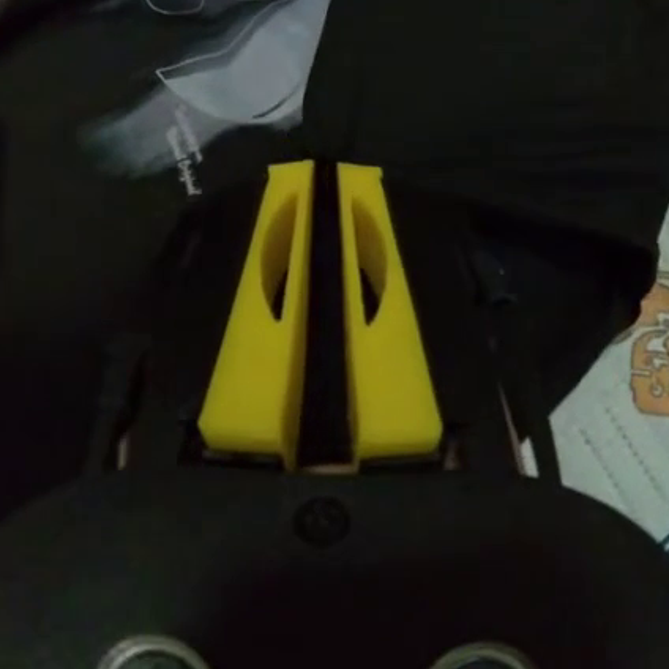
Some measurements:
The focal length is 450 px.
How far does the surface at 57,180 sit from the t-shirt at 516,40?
Approximately 381 mm
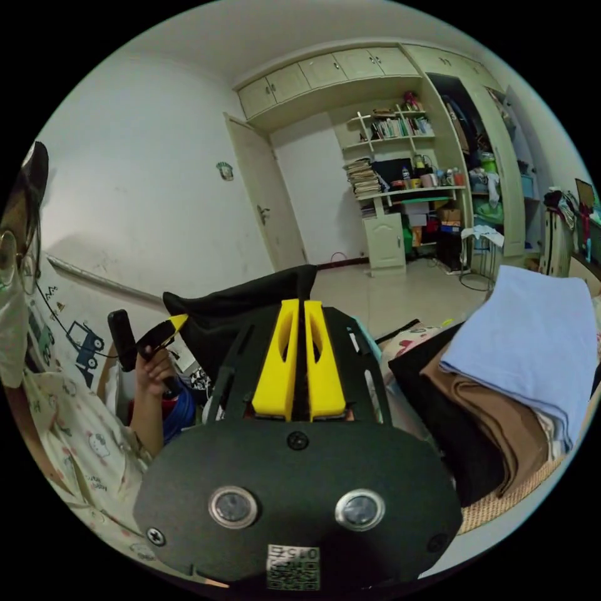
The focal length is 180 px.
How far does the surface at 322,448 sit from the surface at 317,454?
Approximately 2 mm
